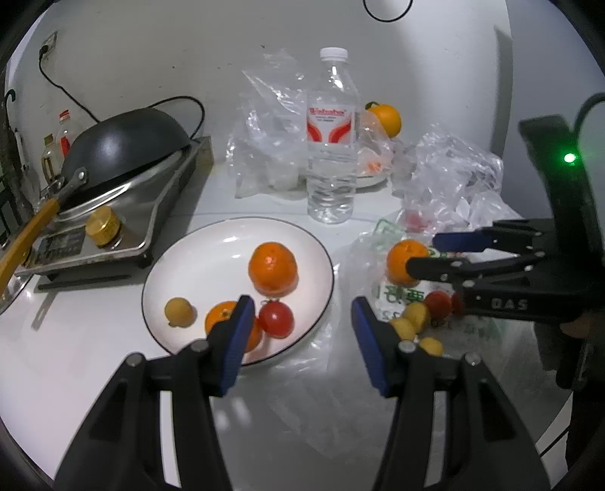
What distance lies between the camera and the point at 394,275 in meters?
0.207

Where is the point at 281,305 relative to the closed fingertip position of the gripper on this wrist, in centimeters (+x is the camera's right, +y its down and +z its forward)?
(-1.3, 1.1, 3.7)

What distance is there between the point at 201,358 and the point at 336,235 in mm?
240

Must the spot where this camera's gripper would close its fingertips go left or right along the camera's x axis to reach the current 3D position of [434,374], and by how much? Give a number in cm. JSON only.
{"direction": "right", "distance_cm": 4.4}

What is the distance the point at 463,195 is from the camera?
24.3 centimetres

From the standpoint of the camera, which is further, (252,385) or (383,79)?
(383,79)

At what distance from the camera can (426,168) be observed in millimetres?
247

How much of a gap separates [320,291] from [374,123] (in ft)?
1.021

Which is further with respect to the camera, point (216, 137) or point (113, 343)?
point (216, 137)

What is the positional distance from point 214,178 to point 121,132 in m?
0.232

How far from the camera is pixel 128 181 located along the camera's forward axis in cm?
24.4

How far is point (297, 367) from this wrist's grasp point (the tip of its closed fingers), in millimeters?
60

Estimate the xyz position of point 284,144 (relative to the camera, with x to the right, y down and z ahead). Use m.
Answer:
(-0.022, -0.134, 0.289)

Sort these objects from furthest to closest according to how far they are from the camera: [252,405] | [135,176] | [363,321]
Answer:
1. [135,176]
2. [252,405]
3. [363,321]

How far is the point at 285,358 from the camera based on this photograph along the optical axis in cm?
15.9

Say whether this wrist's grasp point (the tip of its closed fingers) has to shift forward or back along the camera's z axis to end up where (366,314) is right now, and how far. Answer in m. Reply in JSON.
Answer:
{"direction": "back", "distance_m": 0.030}

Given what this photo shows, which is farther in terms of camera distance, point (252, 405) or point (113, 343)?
point (113, 343)

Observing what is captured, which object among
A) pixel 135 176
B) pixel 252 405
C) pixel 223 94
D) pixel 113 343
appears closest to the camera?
pixel 252 405

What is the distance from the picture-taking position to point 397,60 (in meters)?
0.437

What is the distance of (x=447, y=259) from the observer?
0.452 feet

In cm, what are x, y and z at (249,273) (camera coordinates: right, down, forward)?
(-4.2, 2.4, 18.8)

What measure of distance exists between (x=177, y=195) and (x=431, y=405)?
42.3cm

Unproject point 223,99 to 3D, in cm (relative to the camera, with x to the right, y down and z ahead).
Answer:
(-18.8, -35.5, 46.6)

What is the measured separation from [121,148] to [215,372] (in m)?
0.367

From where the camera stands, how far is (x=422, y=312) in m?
0.165

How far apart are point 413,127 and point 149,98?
742 mm

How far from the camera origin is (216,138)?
1.721ft
